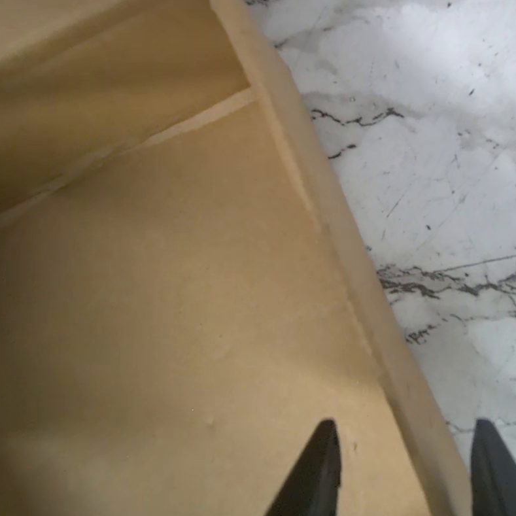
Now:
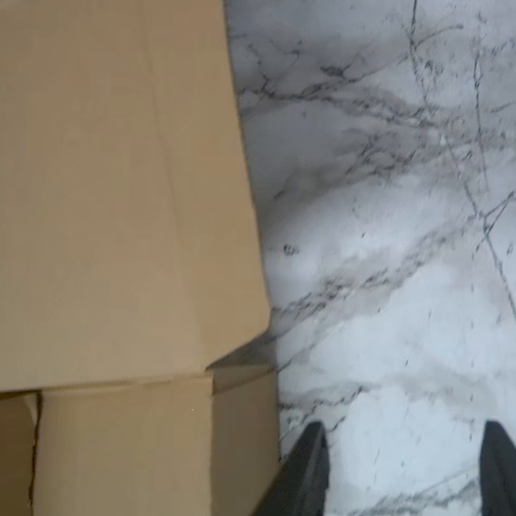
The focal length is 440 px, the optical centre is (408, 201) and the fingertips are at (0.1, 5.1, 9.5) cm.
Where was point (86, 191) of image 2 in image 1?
out of view
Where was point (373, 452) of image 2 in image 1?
[388, 203]
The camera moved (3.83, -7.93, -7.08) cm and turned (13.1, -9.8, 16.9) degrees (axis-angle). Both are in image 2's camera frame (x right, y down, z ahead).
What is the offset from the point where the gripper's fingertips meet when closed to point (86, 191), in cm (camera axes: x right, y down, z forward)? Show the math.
In image 1: out of view, so can't triangulate
Depth ≈ 17.2 cm
Right of the camera = (x − centre x) × depth / focal length = (86 − 408) × 17.2 / 440 = -12.6 cm
Down from the camera = (y − centre y) × depth / focal length = (191 − 201) × 17.2 / 440 = -0.4 cm
Offset = (right, down, depth) − fingertips = (-12.6, -0.4, 17.2) − (0.1, 5.1, 9.5) = (-12.7, -5.5, 7.7) cm
Between the fingers? no
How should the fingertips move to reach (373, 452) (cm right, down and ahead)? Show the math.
In image 1: (388, 203)
Lens distortion: small, but non-square pixels can throw off triangulation
Depth ≈ 20.4 cm
Right of the camera ≈ -1.6 cm
Down from the camera ≈ 10.9 cm
Offset = (right, down, depth) − fingertips = (-1.6, 10.9, 20.4) − (0.1, 5.1, 9.5) = (-1.7, 5.8, 10.9) cm
Between the fingers? no
